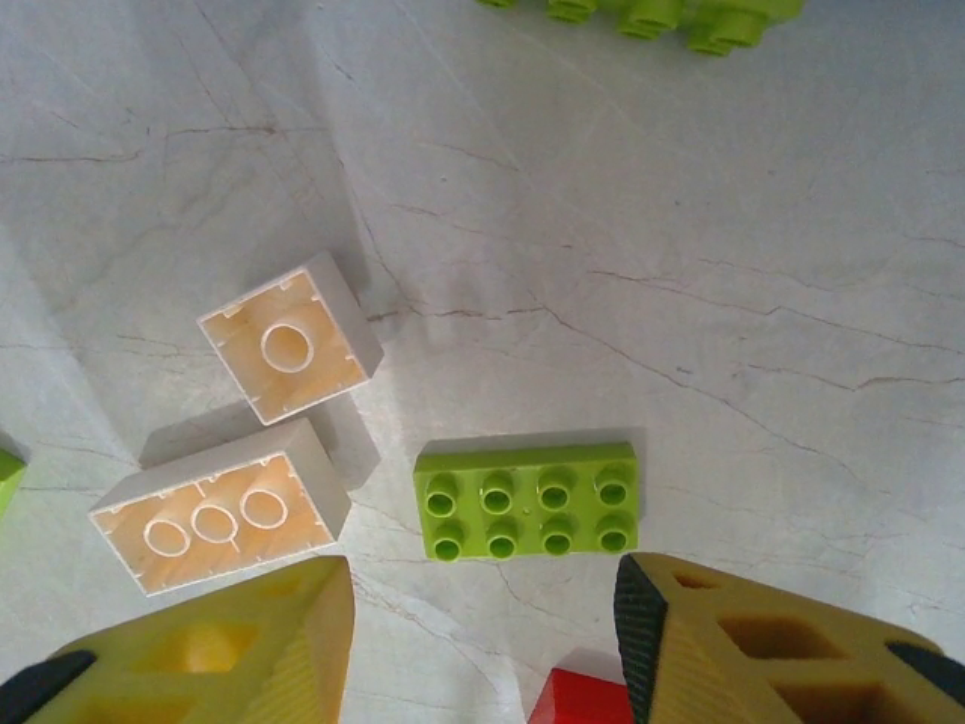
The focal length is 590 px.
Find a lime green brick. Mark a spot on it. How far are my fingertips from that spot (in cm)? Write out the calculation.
Where the fingertips would meet: at (484, 587), depth ≈ 9.3 cm
Lime green brick: at (528, 500), depth ≈ 17.1 cm
Forward = object depth − fingertip depth = 17.1 − 9.3 = 7.8 cm
Right of the fingertips ≈ 1.4 cm
Down from the fingertips ≈ 0.4 cm
Distance = √(forward² + right² + down²) = √(7.8² + 1.4² + 0.4²) = 7.9 cm
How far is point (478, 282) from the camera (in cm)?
15.8
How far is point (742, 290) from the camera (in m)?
0.155
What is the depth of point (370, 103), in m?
0.143
